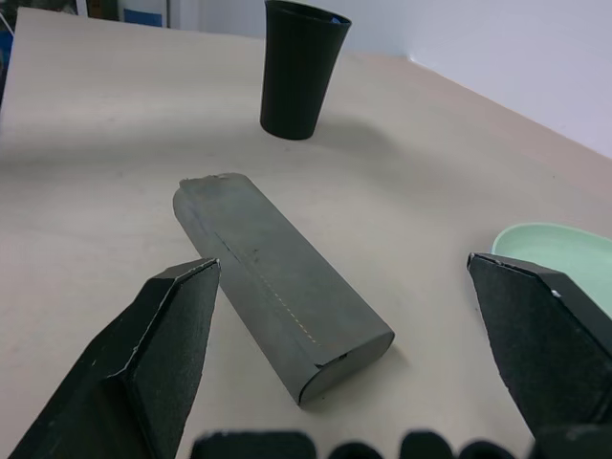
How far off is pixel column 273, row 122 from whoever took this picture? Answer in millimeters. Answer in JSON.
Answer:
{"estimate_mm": 380}
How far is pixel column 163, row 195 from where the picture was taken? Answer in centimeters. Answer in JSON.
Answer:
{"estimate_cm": 26.9}
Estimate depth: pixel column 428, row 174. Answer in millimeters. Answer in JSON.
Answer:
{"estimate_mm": 386}
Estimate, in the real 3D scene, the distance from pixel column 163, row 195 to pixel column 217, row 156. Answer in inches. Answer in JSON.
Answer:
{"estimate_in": 3.0}
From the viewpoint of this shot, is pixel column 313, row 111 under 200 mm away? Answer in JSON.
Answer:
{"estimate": false}
